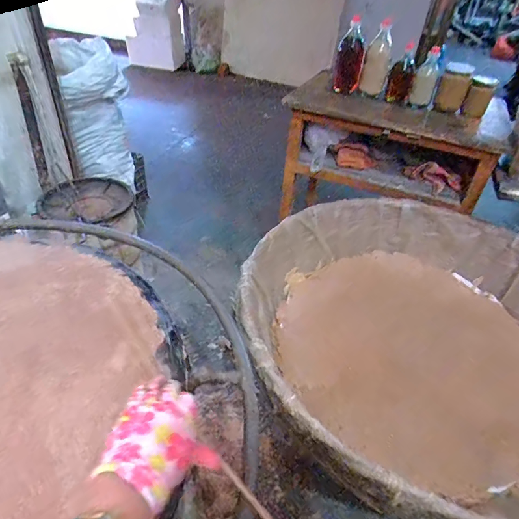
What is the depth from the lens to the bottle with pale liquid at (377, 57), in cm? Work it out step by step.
Edges: (387, 17), (369, 96)
Actual size parallel to the image plane ≈ 23.0 cm
Apparent size = √((387 - 369)² + (96 - 17)²) = 81 px
Focal length ≈ 380 px
Distance = focal length × actual size / apparent size = 380 × 23.0 / 81 = 107.9 cm
